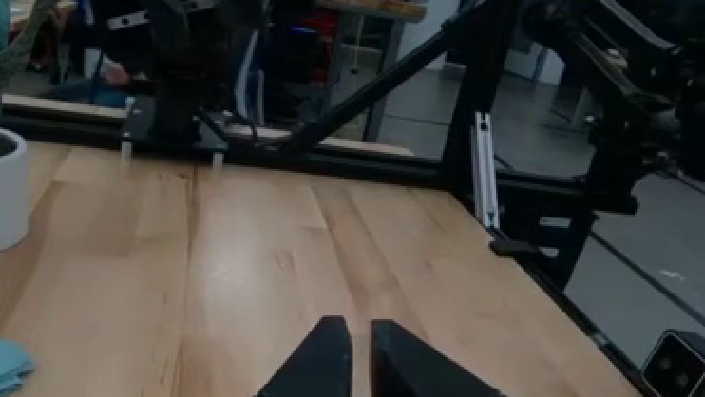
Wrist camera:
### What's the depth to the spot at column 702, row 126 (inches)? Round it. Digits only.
31

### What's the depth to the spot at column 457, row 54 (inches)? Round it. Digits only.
31

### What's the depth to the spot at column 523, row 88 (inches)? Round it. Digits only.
215

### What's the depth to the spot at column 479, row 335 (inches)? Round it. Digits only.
20

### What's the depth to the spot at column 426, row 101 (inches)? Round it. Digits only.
148

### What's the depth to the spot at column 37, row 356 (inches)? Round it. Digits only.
14

